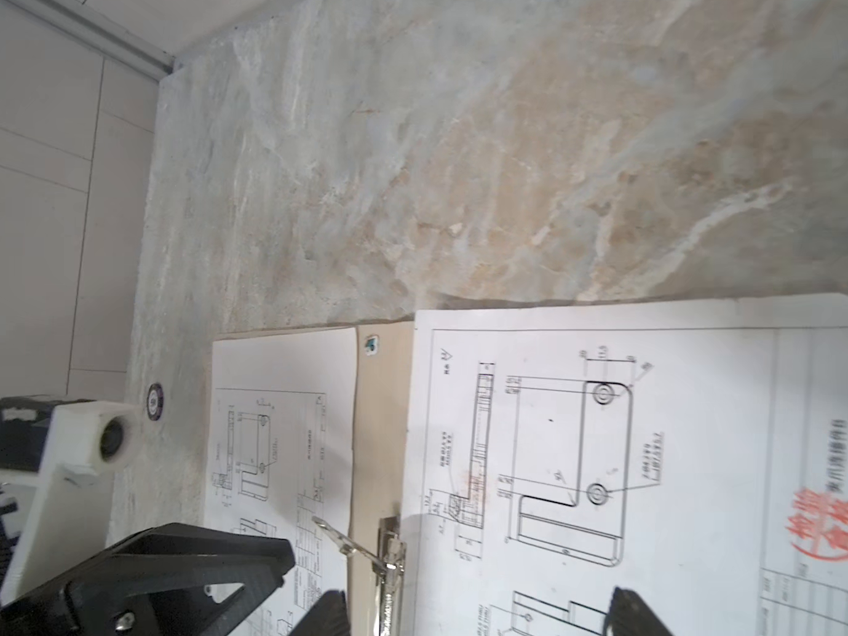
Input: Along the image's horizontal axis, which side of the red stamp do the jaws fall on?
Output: left
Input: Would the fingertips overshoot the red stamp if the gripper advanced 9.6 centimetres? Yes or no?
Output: Yes
